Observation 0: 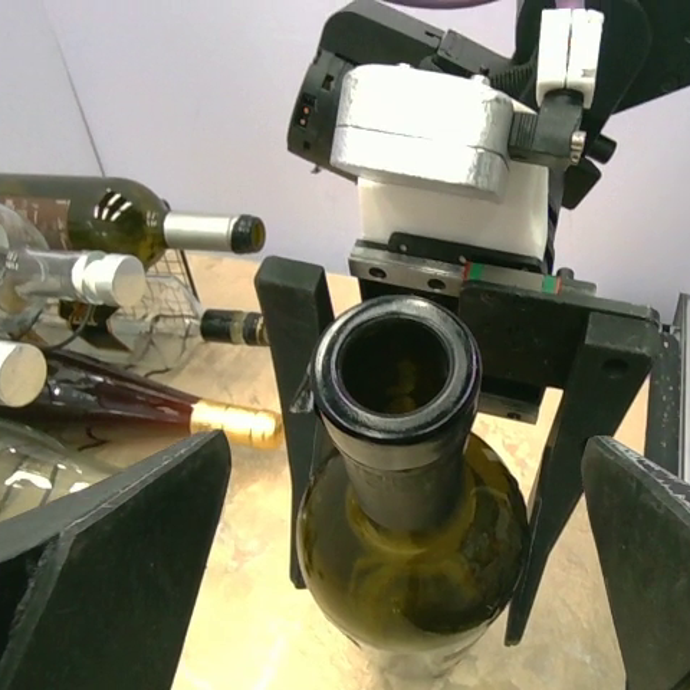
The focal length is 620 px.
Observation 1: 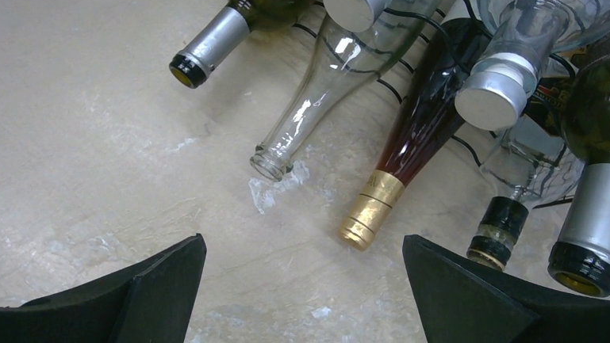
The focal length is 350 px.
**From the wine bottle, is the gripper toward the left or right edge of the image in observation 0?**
Right

